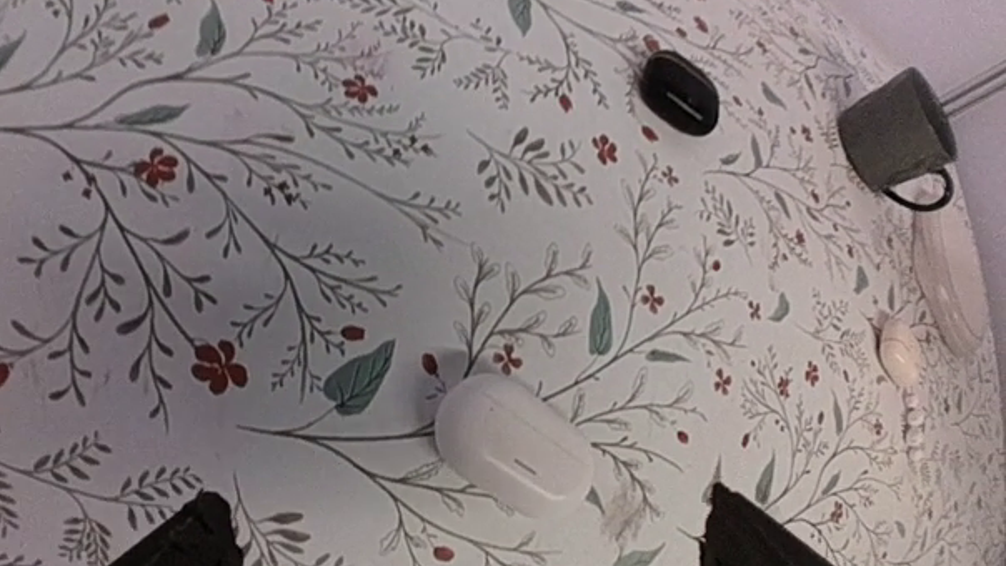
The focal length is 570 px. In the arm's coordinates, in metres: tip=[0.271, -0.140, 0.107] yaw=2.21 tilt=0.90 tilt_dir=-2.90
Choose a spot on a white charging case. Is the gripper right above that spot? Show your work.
White charging case: pixel (503, 441)
Spot straight below the gripper: (339, 490)
Error right in the picture ≈ 0.050 m
Error up in the picture ≈ 0.017 m
Picture right, in the arm's axes = (cos(yaw), sin(yaw)) = (cos(2.21), sin(2.21)) = (-0.597, 0.803)
Picture up, in the arm's axes = (-sin(yaw), cos(yaw)) = (-0.803, -0.597)
Move = error right · picture right + error up · picture up = 0.050 · (-0.597, 0.803) + 0.017 · (-0.803, -0.597) = (-0.044, 0.030) m
Target = tip + move = (0.271, -0.140) + (-0.044, 0.030) = (0.227, -0.110) m
Distance to move = √((-0.044)² + 0.030²) = 0.053 m
Lined up (within 0.02 m)? 0.053 ≥ 0.02, so no
